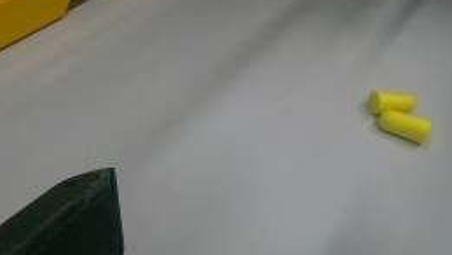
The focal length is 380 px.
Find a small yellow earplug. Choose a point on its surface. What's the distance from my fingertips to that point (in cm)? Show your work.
Where the fingertips would meet: pixel (302, 182), depth ≈ 11.4 cm
Small yellow earplug: pixel (400, 124), depth ≈ 19.0 cm
Forward = object depth - fingertip depth = 19.0 - 11.4 = 7.6 cm
Right of the fingertips ≈ 5.6 cm
Down from the fingertips ≈ -2.4 cm
Straight-line distance = √(forward² + right² + down²) = √(7.6² + 5.6² + (-2.4)²) = 9.7 cm
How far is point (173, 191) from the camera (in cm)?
16.3
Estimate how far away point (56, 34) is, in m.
0.216
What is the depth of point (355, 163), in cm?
18.4
